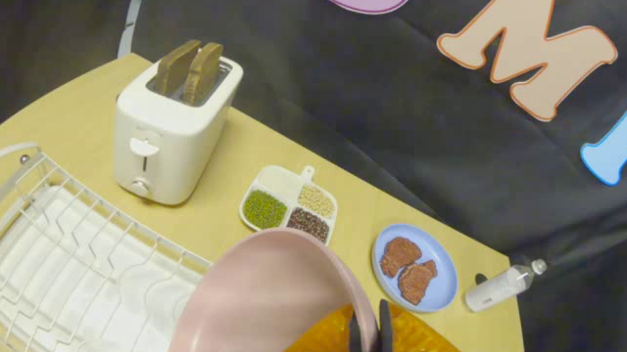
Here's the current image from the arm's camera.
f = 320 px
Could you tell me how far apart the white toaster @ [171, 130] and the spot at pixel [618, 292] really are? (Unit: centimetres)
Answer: 120.1cm.
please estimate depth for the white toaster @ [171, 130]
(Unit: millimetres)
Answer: 371mm.
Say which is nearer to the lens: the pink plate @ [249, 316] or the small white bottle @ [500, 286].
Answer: The pink plate.
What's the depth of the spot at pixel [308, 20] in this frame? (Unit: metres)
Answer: 0.662m.
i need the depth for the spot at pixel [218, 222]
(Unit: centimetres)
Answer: 50.9cm.
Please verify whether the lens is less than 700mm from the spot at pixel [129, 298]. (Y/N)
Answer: Y.
